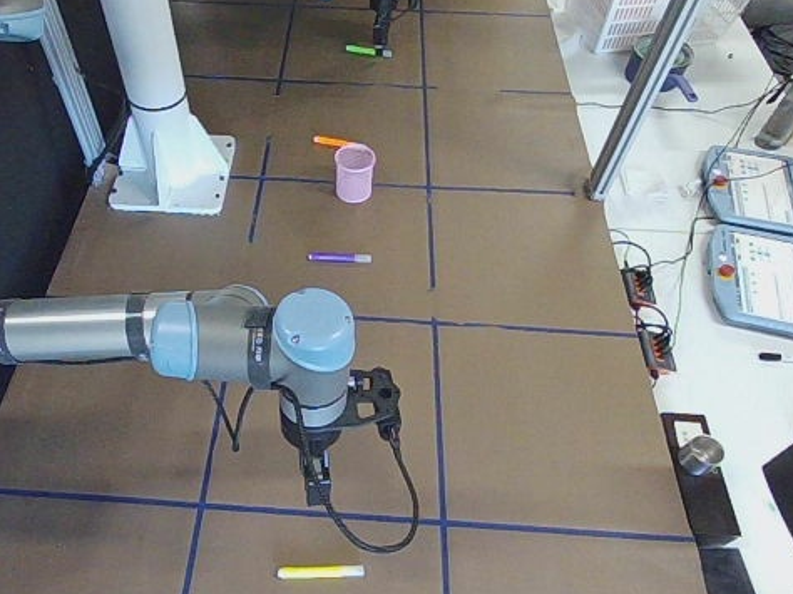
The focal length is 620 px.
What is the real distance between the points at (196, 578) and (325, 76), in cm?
135.5
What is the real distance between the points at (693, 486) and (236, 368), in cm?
91.2
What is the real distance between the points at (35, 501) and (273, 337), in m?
0.68
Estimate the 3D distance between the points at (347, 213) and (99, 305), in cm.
80.2
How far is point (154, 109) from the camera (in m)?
1.28
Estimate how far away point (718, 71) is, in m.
1.94
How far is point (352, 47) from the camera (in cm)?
179.3
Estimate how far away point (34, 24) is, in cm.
67.7
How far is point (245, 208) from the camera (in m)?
1.42
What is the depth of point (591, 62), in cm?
194.7
